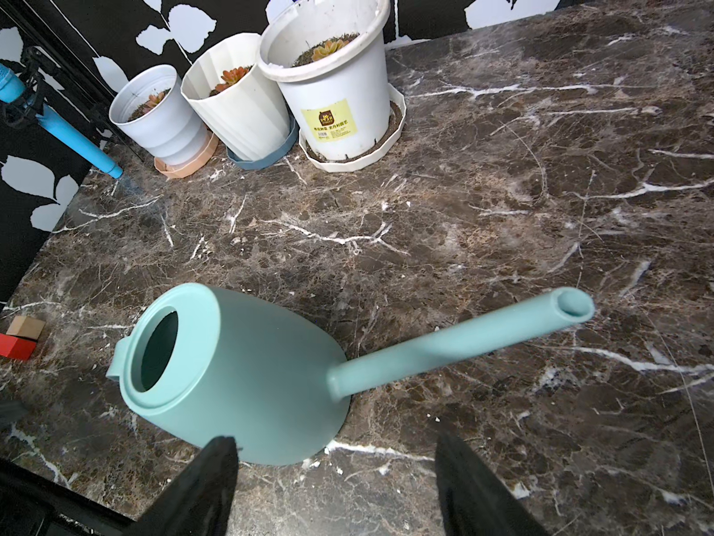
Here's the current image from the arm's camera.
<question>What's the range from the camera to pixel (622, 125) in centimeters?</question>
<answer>37.1</answer>
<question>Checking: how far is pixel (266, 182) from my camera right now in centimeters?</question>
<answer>47.9</answer>
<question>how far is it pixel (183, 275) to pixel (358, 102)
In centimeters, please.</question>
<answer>33.7</answer>
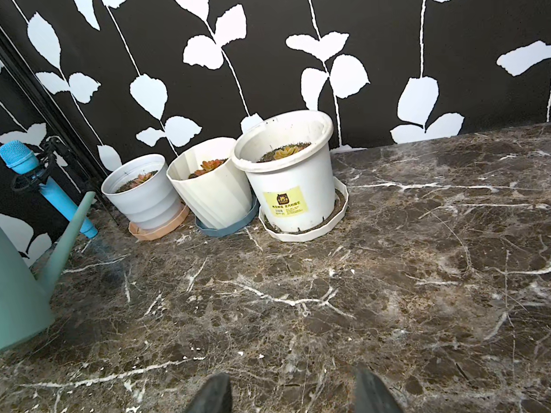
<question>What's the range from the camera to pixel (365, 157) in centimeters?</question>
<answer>62.7</answer>
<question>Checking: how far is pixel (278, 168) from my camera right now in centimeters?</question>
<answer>41.8</answer>
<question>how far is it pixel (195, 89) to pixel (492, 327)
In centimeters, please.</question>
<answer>69.0</answer>
